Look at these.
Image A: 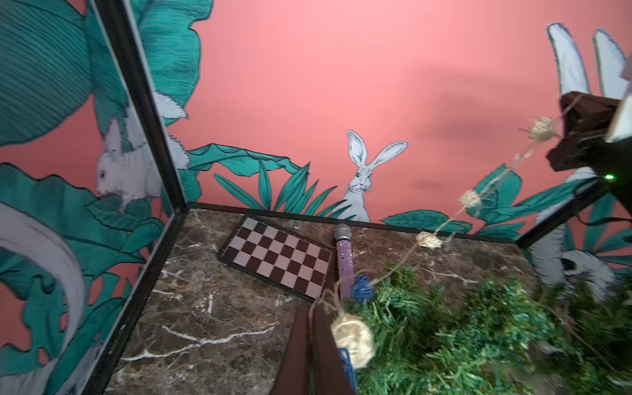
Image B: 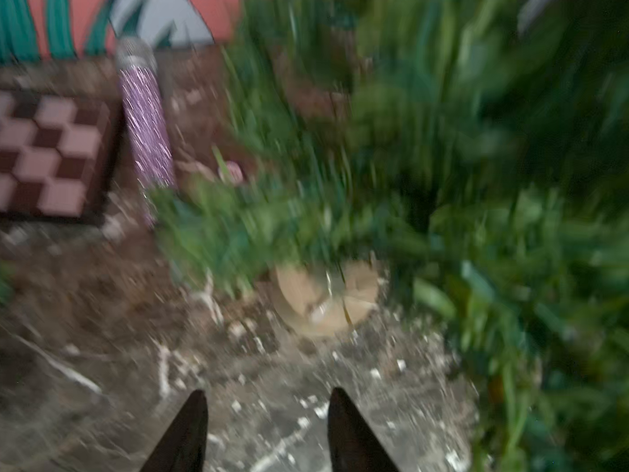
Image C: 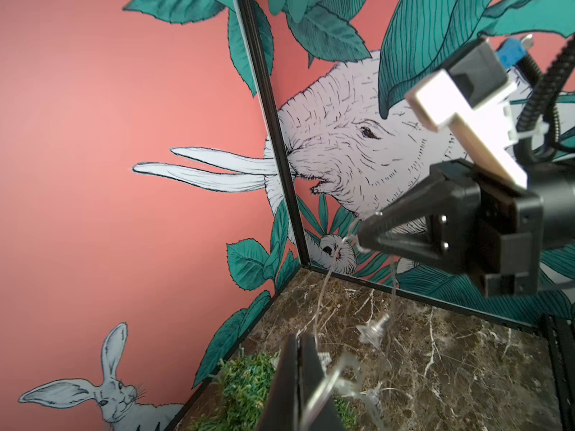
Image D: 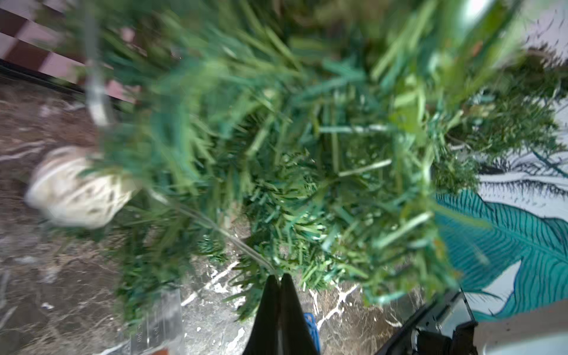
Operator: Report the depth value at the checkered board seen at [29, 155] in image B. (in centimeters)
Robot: 25.8 centimetres.
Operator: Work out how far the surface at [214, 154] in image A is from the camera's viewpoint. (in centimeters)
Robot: 58.4 centimetres.
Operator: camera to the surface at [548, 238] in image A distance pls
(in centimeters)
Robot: 76.0 centimetres.
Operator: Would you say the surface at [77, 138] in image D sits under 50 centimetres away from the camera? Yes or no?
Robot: Yes.
